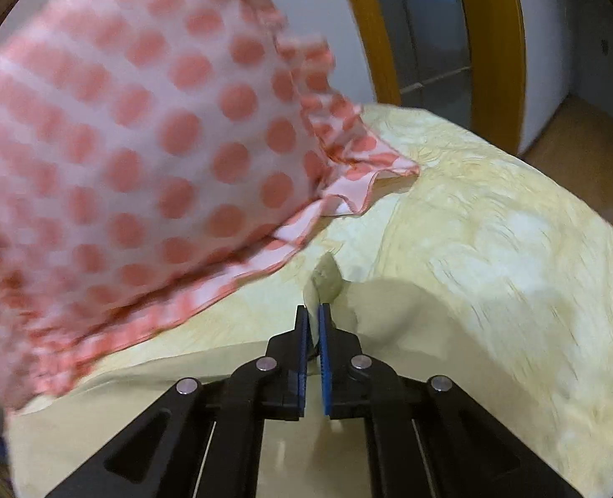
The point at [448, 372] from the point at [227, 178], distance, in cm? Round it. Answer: 17 cm
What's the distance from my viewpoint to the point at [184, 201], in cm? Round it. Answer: 15 cm
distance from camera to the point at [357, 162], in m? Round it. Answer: 0.19 m
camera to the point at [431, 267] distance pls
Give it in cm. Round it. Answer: 13 cm
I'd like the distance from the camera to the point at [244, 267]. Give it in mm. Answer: 180 mm
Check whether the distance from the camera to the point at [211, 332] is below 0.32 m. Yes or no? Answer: Yes
